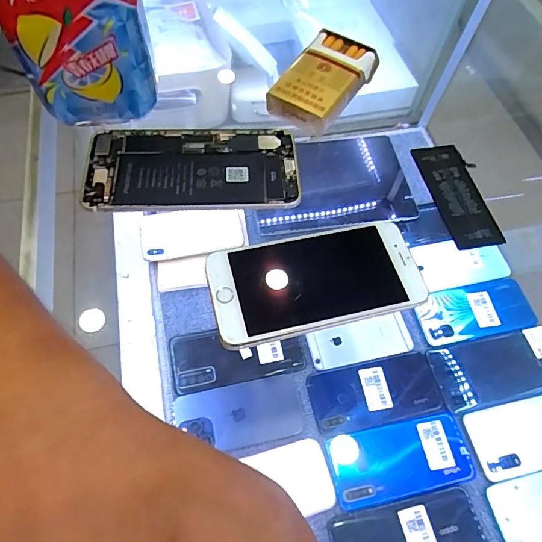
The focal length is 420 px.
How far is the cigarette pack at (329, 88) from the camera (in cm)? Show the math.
Edge pixels: (357, 41), (288, 120)
Actual size across the view ≈ 8.8 cm
Size in pixels = √((357 − 288)² + (120 − 41)²) = 105 px
Distance = focal length × actual size / size in pixels = 420 × 8.8 / 105 = 35.2 cm
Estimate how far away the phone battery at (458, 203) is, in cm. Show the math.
Edge pixels: (435, 146), (483, 246)
Actual size across the view ≈ 8.4 cm
Size in pixels = √((483 − 435)² + (246 − 146)²) = 111 px
Distance = focal length × actual size / size in pixels = 420 × 8.4 / 111 = 31.8 cm
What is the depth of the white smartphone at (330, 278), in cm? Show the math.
Edge pixels: (213, 307), (414, 259)
Actual size across the view ≈ 13.3 cm
Size in pixels = √((414 − 213)² + (307 − 259)²) = 207 px
Distance = focal length × actual size / size in pixels = 420 × 13.3 / 207 = 27.0 cm
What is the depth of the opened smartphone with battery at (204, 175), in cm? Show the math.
Edge pixels: (85, 171), (299, 171)
Actual size across the view ≈ 16.1 cm
Size in pixels = 299 − 85 = 214 px
Distance = focal length × actual size / size in pixels = 420 × 16.1 / 214 = 31.6 cm
